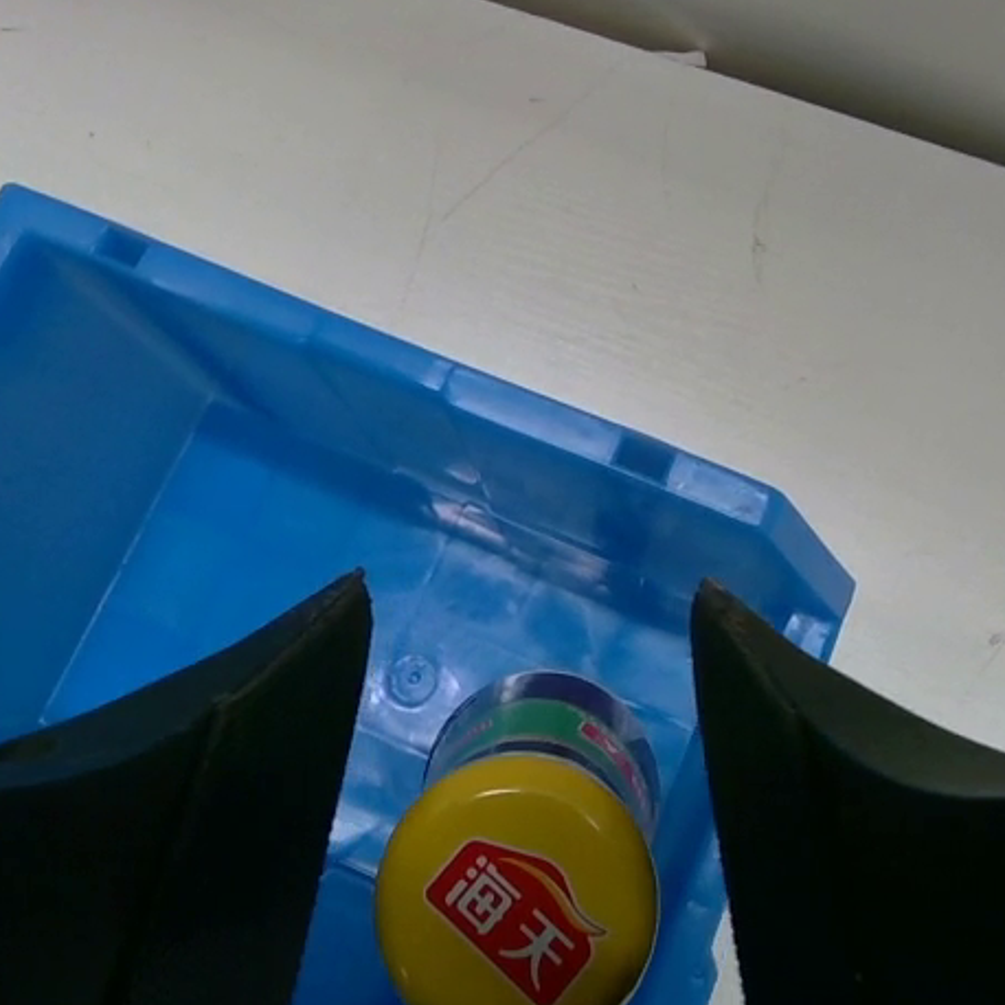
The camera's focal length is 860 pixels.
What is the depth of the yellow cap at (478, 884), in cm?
9.9
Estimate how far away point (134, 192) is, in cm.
33.4
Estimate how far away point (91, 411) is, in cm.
25.1
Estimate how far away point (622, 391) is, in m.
0.314
